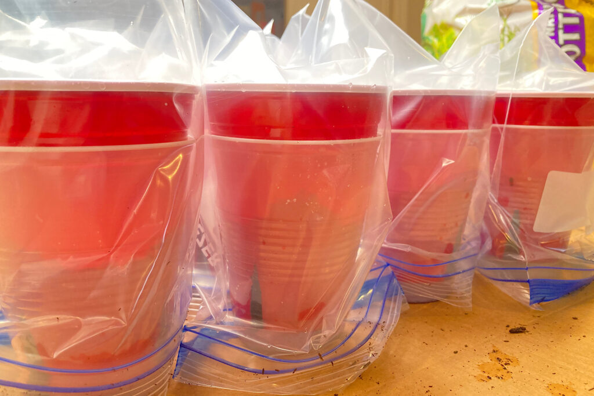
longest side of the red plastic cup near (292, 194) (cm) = 13
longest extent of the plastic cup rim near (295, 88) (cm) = 9
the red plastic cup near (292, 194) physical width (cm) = 8
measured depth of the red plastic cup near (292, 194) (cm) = 32
